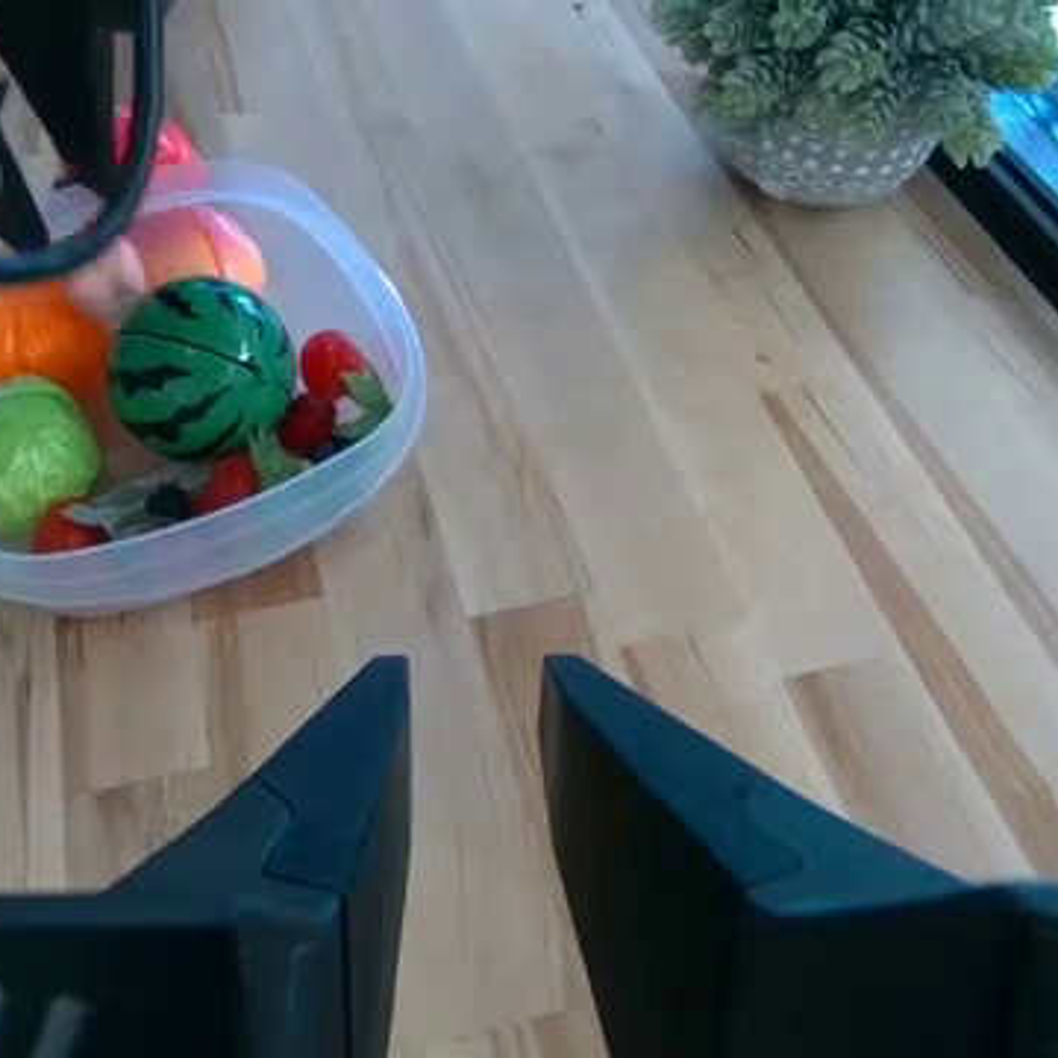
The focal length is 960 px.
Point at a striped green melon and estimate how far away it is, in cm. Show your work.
Pixel: (207, 351)
Endpoints: (116, 410), (284, 326)
Size in pixels = √((284 − 116)² + (410 − 326)²) = 188 px
Physical size ≈ 5.8 cm
Depth = focal length × physical size / size in pixels = 960 × 5.8 / 188 = 29.6 cm
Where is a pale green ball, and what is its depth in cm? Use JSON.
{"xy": [16, 445], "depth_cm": 29.4}
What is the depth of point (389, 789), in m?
0.078
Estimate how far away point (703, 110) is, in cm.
39.3
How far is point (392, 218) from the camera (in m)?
0.431
